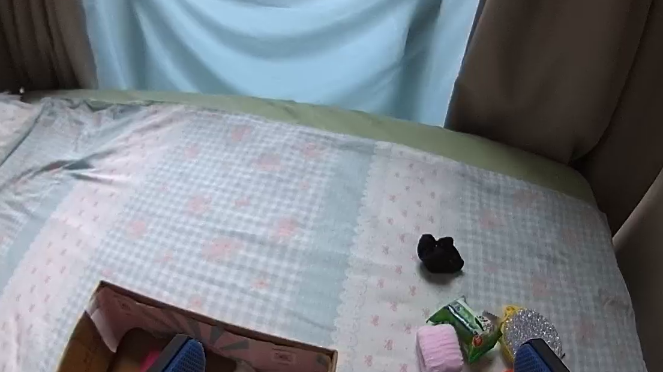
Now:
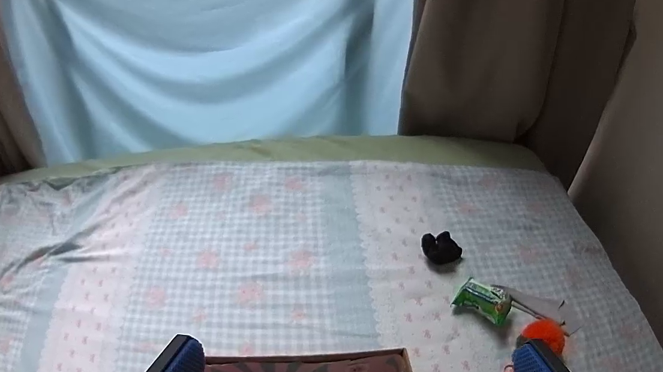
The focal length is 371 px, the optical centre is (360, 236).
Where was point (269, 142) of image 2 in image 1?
[305, 106]
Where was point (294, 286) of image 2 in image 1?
[268, 252]
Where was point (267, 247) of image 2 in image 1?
[257, 207]
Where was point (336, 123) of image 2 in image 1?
[387, 104]
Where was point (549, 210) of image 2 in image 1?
[583, 247]
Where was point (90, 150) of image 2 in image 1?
[143, 82]
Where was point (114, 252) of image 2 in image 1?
[118, 178]
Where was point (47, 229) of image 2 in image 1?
[71, 145]
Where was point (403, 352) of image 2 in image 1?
[333, 355]
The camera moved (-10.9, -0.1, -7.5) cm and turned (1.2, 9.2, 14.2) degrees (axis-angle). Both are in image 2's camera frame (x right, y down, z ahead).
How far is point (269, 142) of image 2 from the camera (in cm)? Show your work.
In image 1: (305, 106)
Lens distortion: too large to triangulate
Depth by eye ≈ 88.2 cm
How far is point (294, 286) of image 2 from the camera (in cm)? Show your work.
In image 1: (268, 252)
Lens distortion: small
With the camera's turn undone = (268, 252) rotated by (-1.2, -9.2, -14.2) degrees = (210, 292)
Disparity in x = 210 − 294 = -84 px
Pixels from centre = 210 − 360 = -150 px
Depth = (focal length × move right − pixels from centre × move ahead) / disparity = (371 × (-10.9) − (-150) × (-7.5)) / (-84) = (-4043.9 − 1125) / (-84) = -5168.9 / (-84) = 61.5 cm
